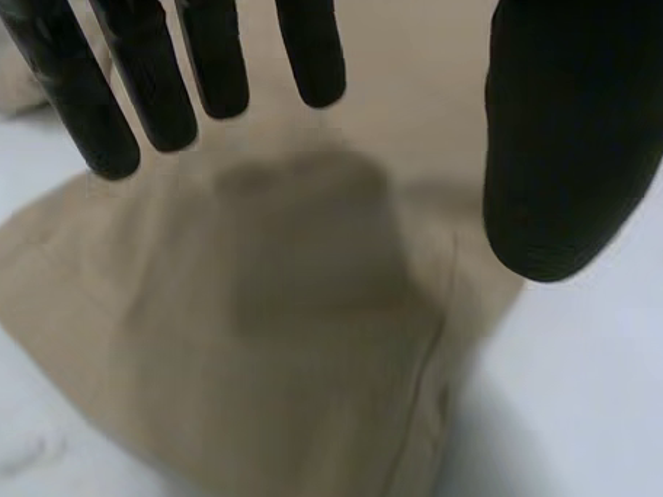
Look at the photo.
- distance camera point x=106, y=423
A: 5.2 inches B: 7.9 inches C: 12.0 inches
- B
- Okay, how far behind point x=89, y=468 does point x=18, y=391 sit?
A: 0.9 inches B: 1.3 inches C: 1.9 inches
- B
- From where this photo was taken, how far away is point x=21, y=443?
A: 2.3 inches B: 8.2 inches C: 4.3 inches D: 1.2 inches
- B
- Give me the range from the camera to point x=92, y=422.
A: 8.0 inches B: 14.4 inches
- A
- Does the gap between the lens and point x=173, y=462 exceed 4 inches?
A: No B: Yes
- B
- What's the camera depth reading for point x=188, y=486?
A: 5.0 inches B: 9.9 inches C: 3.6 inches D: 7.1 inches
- D
